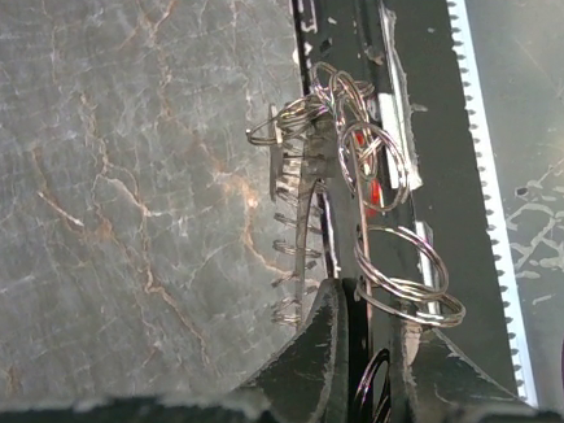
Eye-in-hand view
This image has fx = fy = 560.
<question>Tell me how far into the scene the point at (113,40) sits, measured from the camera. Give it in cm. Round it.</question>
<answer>40 centimetres</answer>
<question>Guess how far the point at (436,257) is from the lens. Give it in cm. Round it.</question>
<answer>37 centimetres</answer>
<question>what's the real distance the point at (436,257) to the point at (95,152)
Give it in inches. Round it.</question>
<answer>9 inches</answer>
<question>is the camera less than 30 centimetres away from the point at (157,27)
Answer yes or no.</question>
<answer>No</answer>
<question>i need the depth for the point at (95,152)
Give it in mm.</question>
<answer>379 millimetres</answer>
